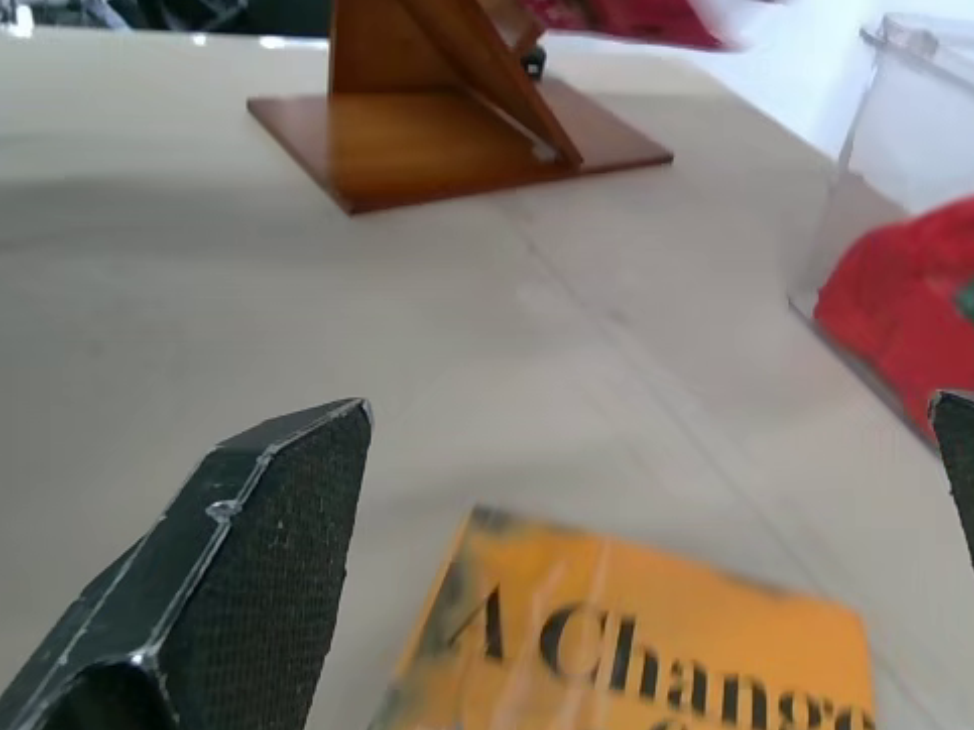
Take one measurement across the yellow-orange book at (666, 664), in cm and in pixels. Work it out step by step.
Actual size ≈ 16.4 cm
Opposite edges: (400, 664), (868, 664)
Apparent size = 868 - 400 = 468 px
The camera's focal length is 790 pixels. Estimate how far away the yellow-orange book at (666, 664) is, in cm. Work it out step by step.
Depth = focal length * actual size / apparent size = 790 * 16.4 / 468 = 27.7 cm
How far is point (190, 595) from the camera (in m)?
0.06
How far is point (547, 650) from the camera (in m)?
0.26
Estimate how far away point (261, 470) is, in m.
0.07
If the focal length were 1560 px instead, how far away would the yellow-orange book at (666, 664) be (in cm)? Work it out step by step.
Depth = focal length * actual size / apparent size = 1560 * 16.4 / 468 = 54.7 cm
